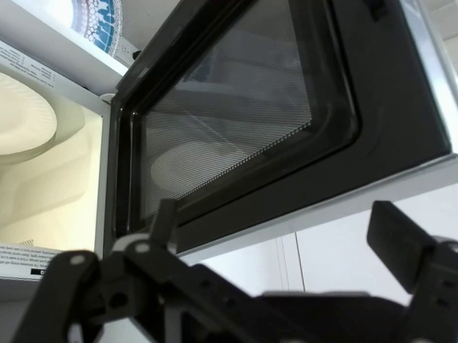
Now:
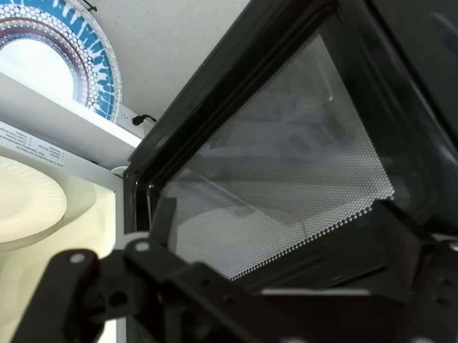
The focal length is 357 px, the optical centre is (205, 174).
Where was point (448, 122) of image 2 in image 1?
[348, 59]
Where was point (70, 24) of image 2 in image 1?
out of view
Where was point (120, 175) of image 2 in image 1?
[108, 102]
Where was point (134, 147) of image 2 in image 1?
[121, 75]
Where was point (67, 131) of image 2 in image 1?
[58, 54]
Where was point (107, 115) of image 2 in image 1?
[106, 46]
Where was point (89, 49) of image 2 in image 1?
out of view
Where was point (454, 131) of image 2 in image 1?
[350, 67]
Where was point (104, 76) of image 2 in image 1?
[105, 5]
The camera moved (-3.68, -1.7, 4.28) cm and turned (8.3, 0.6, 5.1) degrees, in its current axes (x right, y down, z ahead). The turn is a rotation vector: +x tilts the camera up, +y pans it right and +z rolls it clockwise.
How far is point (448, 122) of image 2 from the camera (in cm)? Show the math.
Match in image 1: (348, 59)
Lens distortion: small
With the camera's turn undone = (348, 59) rotated by (-8.3, -0.6, -5.1) degrees = (330, 103)
Disparity in x = 330 − 448 = -118 px
Pixels from centre = 330 − 205 = 125 px
Depth = (focal length × move right − pixels from centre × move ahead) / disparity = (357 × (-3.68) − 125 × 4.28) / (-118) = (-1313.76 − 535) / (-118) = -1848.76 / (-118) = 15.7 cm
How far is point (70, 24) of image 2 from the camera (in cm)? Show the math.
Match in image 1: out of view, so can't triangulate
Estimated depth ≈ 81.8 cm
